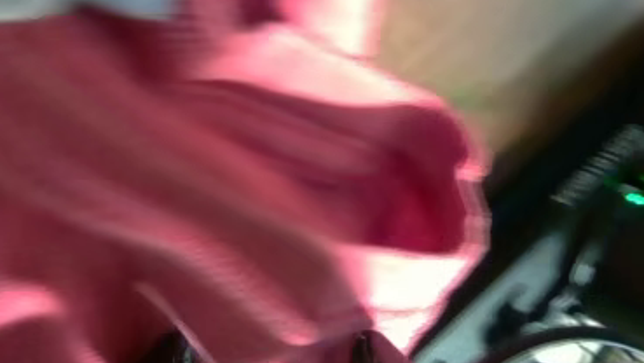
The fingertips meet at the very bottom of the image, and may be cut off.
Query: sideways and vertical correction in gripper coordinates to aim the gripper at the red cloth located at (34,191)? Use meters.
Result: left: 0.039m and up: 0.026m
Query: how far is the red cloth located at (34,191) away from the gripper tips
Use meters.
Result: 0.048m
